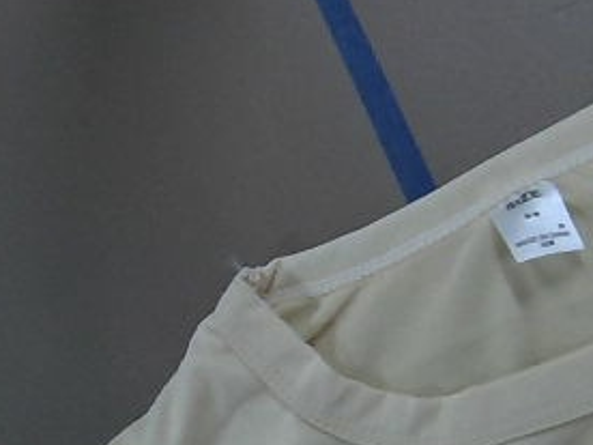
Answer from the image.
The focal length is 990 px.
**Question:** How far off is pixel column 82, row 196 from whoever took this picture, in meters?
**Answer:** It's roughly 0.366 m from the lens.

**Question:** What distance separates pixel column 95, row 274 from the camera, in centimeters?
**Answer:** The camera is 35.4 cm from pixel column 95, row 274.

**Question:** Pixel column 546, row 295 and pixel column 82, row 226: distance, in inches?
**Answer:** Roughly 6.5 in.

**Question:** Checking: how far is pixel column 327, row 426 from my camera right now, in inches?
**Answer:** Around 11.9 in.

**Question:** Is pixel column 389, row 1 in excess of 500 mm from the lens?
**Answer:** No.

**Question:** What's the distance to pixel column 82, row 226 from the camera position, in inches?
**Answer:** 14.2 in, roughly.

